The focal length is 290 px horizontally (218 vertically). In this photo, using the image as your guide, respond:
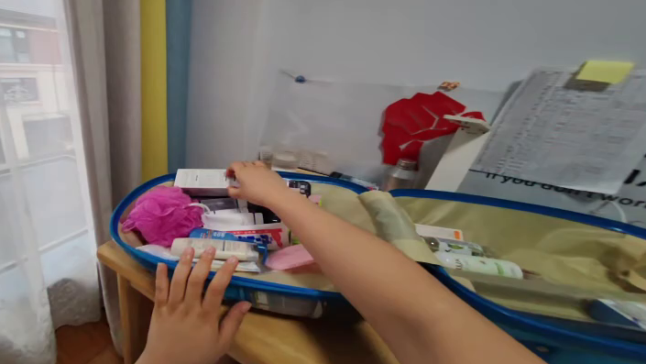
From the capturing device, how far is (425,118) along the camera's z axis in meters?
0.805

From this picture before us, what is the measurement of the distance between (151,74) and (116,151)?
268 millimetres

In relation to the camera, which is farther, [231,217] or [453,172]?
[453,172]

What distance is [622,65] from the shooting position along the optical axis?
0.684m

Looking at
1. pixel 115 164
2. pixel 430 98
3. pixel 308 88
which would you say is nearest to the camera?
pixel 115 164

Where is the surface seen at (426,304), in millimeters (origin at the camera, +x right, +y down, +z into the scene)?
(64, 111, 270)

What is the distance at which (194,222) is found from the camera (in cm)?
44.2

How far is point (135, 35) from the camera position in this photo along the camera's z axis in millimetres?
456

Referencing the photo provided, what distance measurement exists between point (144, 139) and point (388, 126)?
62.9 centimetres

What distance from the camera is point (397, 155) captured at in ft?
2.819

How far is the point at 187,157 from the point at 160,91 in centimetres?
33.9

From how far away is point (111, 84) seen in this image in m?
0.496

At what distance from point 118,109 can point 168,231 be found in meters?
0.412

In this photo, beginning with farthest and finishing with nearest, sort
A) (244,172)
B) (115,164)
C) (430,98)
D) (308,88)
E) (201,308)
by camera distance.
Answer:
(308,88) > (430,98) > (115,164) > (244,172) > (201,308)

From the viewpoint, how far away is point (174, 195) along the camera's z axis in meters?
0.428

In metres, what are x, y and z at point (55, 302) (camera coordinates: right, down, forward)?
(-0.898, 0.570, 0.882)

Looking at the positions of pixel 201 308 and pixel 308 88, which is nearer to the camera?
pixel 201 308

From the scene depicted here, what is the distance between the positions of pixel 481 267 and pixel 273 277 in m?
0.353

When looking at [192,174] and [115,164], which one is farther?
[115,164]

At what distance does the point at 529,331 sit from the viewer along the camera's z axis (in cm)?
39.9

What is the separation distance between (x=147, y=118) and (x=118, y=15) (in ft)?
0.992

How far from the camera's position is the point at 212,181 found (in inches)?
19.94

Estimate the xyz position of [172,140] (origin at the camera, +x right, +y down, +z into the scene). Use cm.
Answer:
(-40.8, -14.2, 72.0)
